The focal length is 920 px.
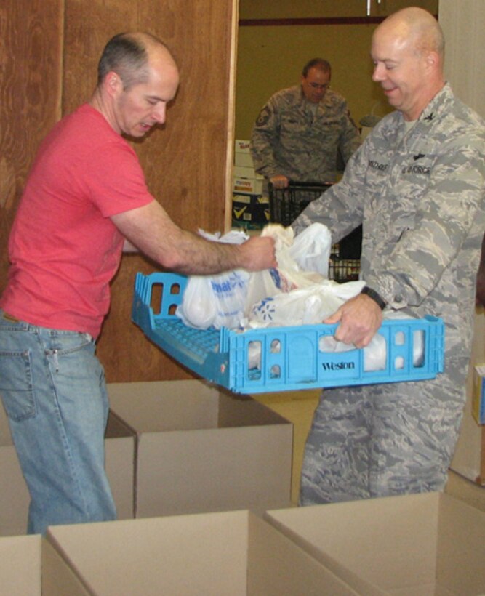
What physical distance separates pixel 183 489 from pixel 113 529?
1.29m

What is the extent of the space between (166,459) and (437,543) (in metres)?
1.14

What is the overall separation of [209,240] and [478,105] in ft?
6.28

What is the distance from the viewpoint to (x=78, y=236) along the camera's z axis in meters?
2.21

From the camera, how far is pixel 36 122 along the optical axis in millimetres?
3381

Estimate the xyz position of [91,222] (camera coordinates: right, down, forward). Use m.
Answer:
(-0.36, -0.18, 2.22)

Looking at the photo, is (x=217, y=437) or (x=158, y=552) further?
(x=217, y=437)

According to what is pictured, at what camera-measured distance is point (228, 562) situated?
1.92 meters

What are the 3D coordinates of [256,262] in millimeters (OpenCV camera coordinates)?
(37, -94, 2430)

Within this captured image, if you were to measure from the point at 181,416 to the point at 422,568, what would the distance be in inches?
69.3

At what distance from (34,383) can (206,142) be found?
1712mm

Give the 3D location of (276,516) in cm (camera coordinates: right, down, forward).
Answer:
(7, 45, 189)

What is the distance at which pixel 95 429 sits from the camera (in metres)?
2.28

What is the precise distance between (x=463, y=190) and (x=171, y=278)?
3.09 feet

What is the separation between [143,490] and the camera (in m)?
3.01

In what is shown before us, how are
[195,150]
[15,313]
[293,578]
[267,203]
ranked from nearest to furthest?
[293,578]
[15,313]
[195,150]
[267,203]

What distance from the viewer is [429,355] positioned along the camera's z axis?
2158 mm

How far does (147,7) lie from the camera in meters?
3.53

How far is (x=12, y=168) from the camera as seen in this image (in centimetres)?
338

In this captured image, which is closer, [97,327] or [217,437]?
[97,327]

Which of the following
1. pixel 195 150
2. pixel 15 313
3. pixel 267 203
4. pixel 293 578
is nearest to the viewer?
pixel 293 578

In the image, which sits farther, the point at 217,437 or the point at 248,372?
the point at 217,437

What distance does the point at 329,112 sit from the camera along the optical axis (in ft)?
21.3
